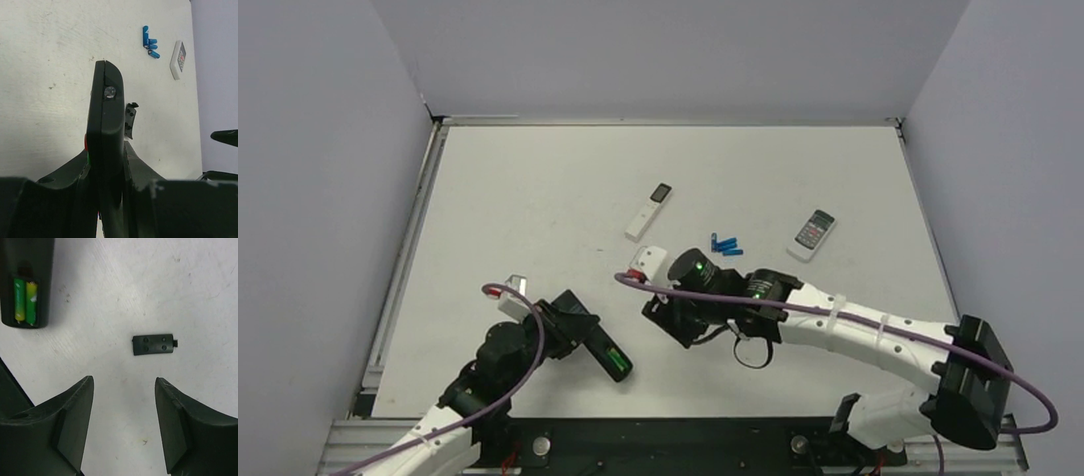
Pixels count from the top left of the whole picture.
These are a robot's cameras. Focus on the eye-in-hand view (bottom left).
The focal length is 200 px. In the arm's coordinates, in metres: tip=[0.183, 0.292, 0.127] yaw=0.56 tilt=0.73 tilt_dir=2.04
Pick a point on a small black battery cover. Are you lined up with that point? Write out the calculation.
Small black battery cover: at (153, 344)
Going straight down, the gripper lands at: (117, 357)
Offset right in the image: about 0.049 m
Offset up in the image: about 0.019 m
Image right, in the arm's axes = (cos(yaw), sin(yaw)) = (cos(0.56), sin(0.56)) = (0.847, 0.531)
Image up, in the arm's axes = (-sin(yaw), cos(yaw)) = (-0.531, 0.847)
Move = offset right * image right + offset up * image up = 0.049 * (0.847, 0.531) + 0.019 * (-0.531, 0.847) = (0.031, 0.042) m
New position = tip + move = (0.183, 0.292) + (0.031, 0.042) = (0.214, 0.334) m
Length of the move = sqrt(0.031^2 + 0.042^2) = 0.052 m
Lined up (within 0.02 m)? 0.052 >= 0.02, so no
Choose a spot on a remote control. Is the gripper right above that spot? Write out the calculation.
Remote control: at (24, 263)
Going straight down, the gripper lands at: (117, 357)
Offset right in the image: about -0.089 m
Offset up in the image: about 0.098 m
Image right, in the arm's axes = (cos(yaw), sin(yaw)) = (cos(0.56), sin(0.56)) = (0.847, 0.531)
Image up, in the arm's axes = (-sin(yaw), cos(yaw)) = (-0.531, 0.847)
Move = offset right * image right + offset up * image up = -0.089 * (0.847, 0.531) + 0.098 * (-0.531, 0.847) = (-0.127, 0.036) m
New position = tip + move = (0.183, 0.292) + (-0.127, 0.036) = (0.056, 0.328) m
Length of the move = sqrt((-0.127)^2 + 0.036^2) = 0.132 m
Lined up (within 0.02 m)? 0.132 >= 0.02, so no
